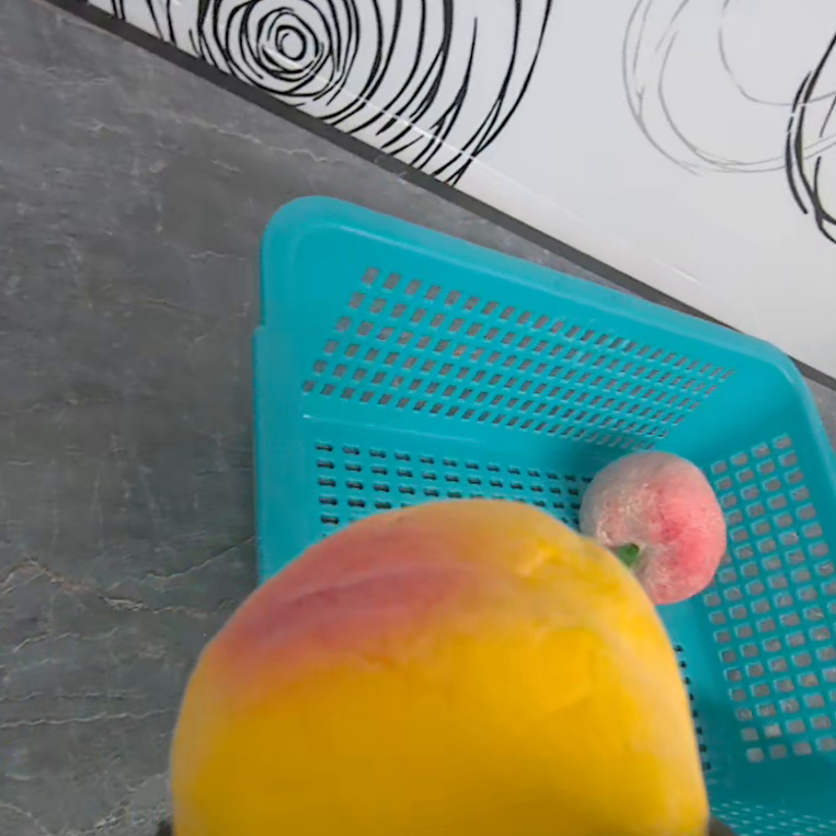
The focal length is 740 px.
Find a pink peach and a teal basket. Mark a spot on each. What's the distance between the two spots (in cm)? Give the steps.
Pink peach: pixel (653, 515), depth ≈ 39.4 cm
Teal basket: pixel (456, 373), depth ≈ 37.3 cm
Offset across the image ≈ 12.7 cm
Depth offset = 39.4 - 37.3 = 2.1 cm
Straight-line distance = √(offset across the image² + depth offset²) = √(12.7² + 2.1²) = 12.9 cm
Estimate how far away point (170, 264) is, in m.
0.362
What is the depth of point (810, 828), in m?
0.354
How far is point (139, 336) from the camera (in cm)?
33.9
